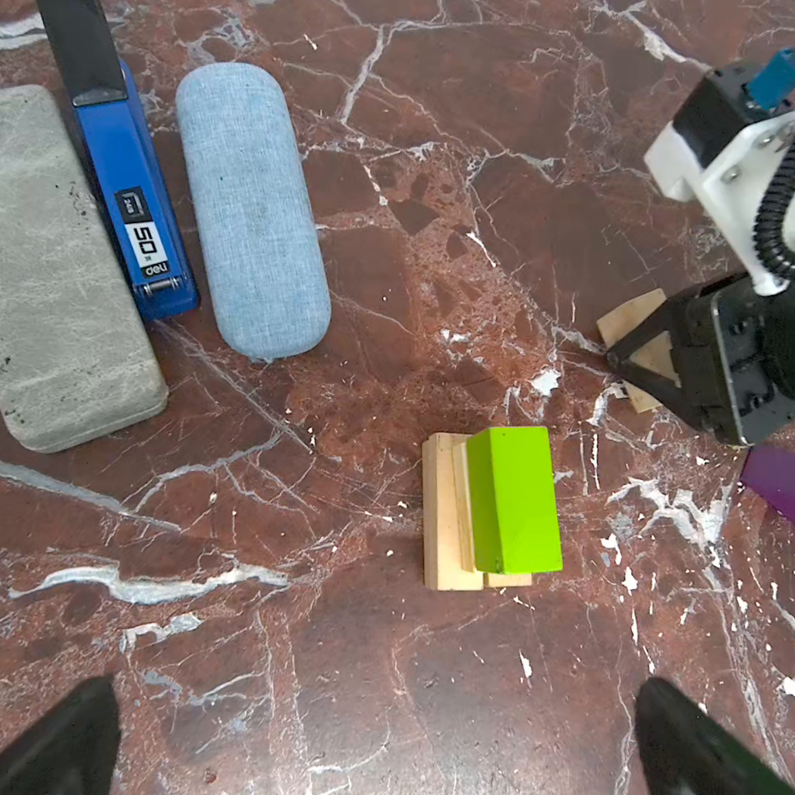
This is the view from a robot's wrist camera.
For the blue fabric case at (x=245, y=173), the width is 58 millimetres.
A ruler laid along the blue fabric case at (x=245, y=173) would read about 157 millimetres.
Comparing the lime-green block at (x=508, y=454) with the blue fabric case at (x=245, y=173), the nearer to the camera is the lime-green block.
